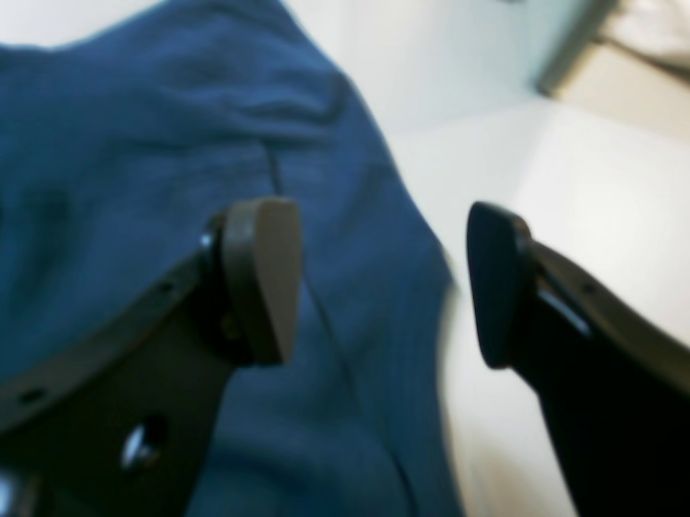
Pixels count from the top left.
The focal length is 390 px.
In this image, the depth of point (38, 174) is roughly twenty-one centimetres.
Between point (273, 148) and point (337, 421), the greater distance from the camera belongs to point (273, 148).
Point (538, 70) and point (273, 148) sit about nineteen centimetres from each other.
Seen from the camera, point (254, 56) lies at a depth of twenty-four centimetres.
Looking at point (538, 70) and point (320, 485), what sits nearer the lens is point (320, 485).
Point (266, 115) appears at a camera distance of twenty-three centimetres.
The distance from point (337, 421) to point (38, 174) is nineteen centimetres.
